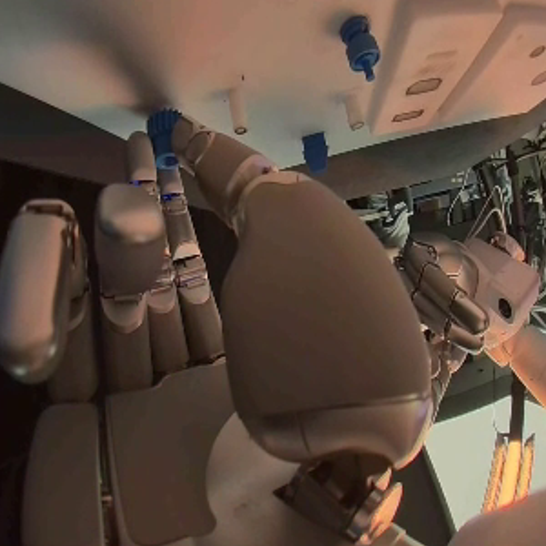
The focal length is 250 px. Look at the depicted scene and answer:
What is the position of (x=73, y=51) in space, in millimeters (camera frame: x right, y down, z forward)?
(-72, -64, 54)

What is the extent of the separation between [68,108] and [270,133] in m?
0.136

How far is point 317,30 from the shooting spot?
0.081 metres

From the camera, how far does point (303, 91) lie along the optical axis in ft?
0.409

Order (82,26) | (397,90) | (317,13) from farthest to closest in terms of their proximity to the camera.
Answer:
(397,90) → (317,13) → (82,26)

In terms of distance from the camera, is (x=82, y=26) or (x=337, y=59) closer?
(x=82, y=26)

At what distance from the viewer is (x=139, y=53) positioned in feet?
0.225

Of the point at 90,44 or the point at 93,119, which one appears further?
the point at 93,119

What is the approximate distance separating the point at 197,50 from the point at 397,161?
32.1 cm

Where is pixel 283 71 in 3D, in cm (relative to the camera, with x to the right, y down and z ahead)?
(0.7, -7.8, 10.4)

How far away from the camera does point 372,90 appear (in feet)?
0.434

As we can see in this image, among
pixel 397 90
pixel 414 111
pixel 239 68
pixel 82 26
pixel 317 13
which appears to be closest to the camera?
pixel 82 26

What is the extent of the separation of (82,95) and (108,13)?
46 mm

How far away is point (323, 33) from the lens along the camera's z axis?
0.083 m

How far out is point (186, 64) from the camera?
83 mm

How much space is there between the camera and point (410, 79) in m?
0.109

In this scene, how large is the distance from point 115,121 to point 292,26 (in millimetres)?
100

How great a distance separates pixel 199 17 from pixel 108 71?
0.045m

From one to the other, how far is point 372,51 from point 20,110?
0.561 ft

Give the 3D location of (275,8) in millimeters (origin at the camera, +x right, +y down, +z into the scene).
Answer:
(4, -75, 67)

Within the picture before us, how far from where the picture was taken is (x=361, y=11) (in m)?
0.073

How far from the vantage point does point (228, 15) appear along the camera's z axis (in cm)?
6.5

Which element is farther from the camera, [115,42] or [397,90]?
[397,90]
